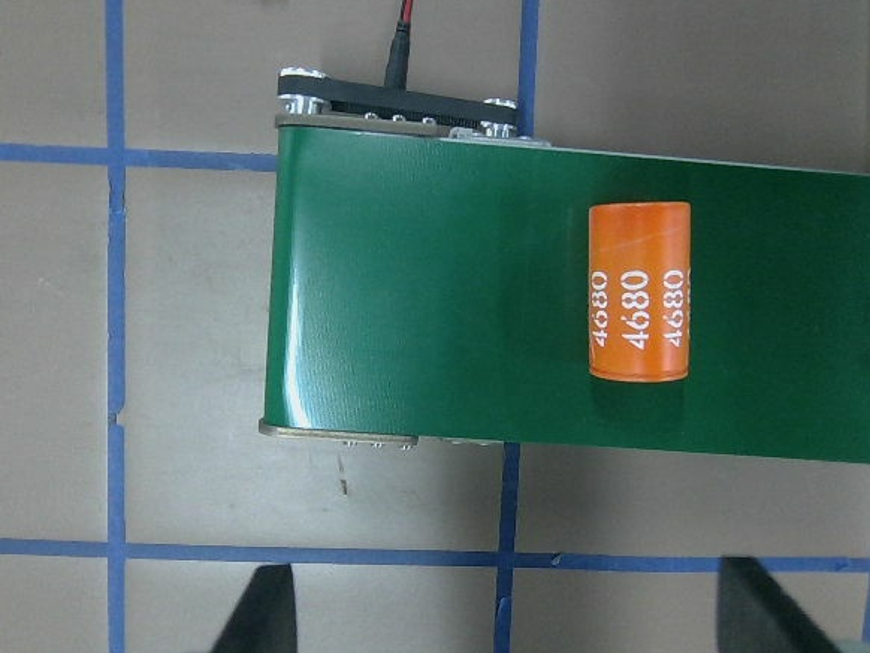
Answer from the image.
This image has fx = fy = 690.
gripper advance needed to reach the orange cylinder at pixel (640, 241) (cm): 15.4
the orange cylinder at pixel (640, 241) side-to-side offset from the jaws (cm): right by 7.1
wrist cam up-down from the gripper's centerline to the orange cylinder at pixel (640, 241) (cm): up by 7.8
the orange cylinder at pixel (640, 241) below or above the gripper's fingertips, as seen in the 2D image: above
